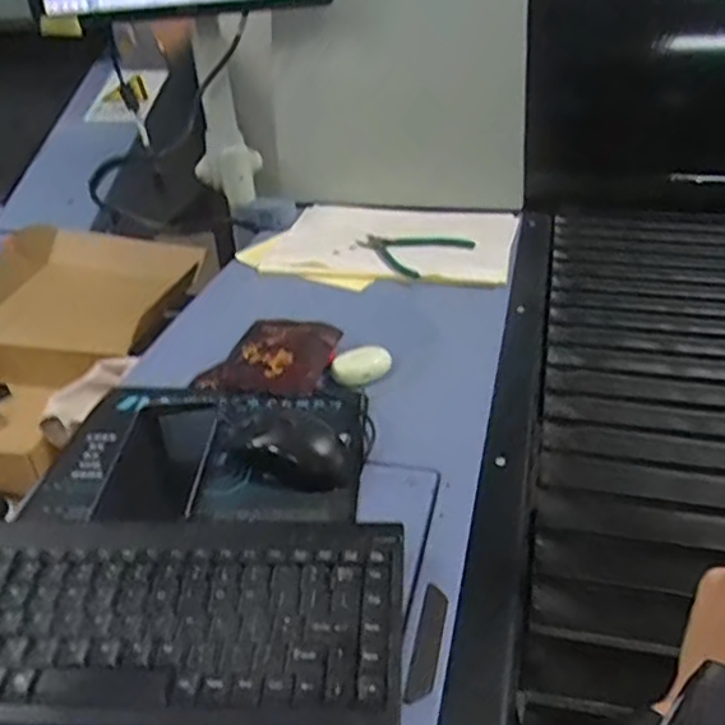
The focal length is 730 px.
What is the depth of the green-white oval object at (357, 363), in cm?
75.6
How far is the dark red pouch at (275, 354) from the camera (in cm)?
75.5
